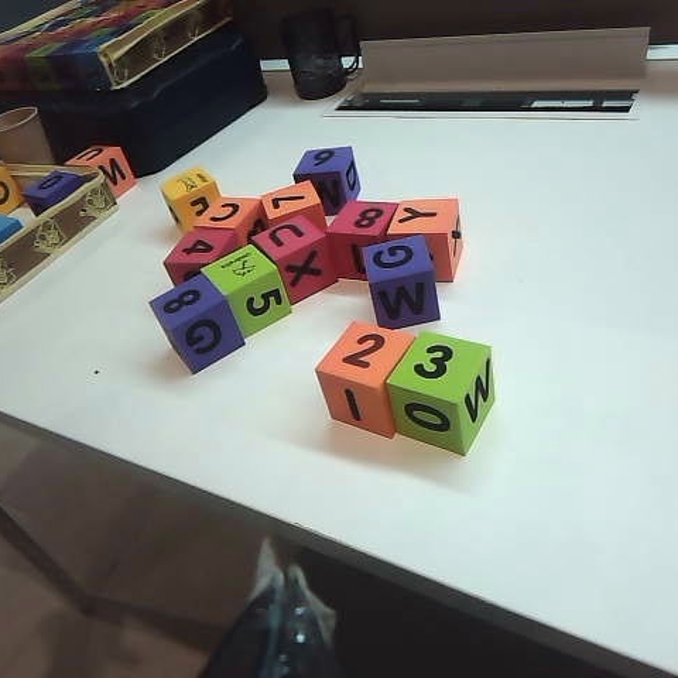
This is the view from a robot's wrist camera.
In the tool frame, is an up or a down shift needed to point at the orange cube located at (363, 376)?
To aim directly at the orange cube located at (363, 376), the end effector must shift, in its own frame, down.
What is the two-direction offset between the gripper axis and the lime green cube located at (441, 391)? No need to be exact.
Move 6 centimeters to the right and 15 centimeters down.
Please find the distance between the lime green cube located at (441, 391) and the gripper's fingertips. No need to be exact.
Estimated at 30 centimeters.
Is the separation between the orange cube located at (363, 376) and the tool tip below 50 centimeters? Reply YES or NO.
YES
